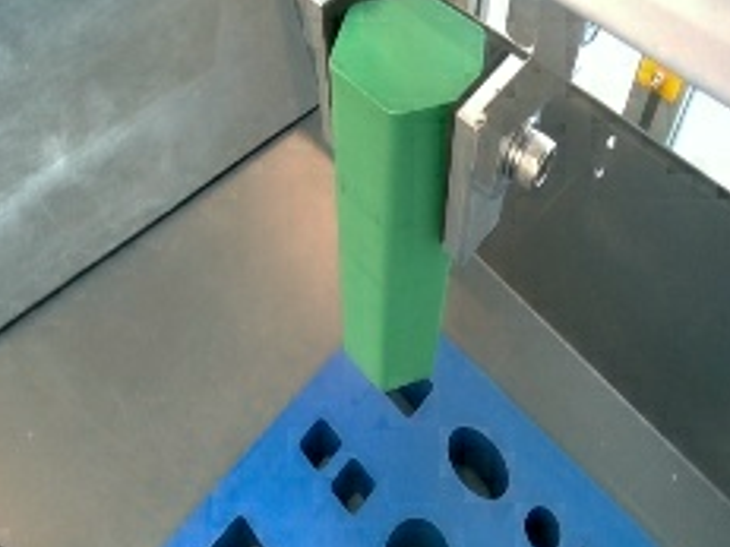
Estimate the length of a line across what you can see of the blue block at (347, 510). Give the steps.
True size ≈ 27.7 cm
Endpoints: (197, 510), (620, 510)
Size in pixels = 620 − 197 = 423 px
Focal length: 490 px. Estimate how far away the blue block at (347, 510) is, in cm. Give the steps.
Depth = focal length × true size ÷ size in pixels = 490 × 27.7 ÷ 423 = 32.1 cm
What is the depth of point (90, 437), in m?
0.396
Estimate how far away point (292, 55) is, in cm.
58.5
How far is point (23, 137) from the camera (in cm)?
44.6
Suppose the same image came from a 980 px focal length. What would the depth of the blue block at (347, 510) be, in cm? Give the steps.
Depth = focal length × true size ÷ size in pixels = 980 × 27.7 ÷ 423 = 64.2 cm
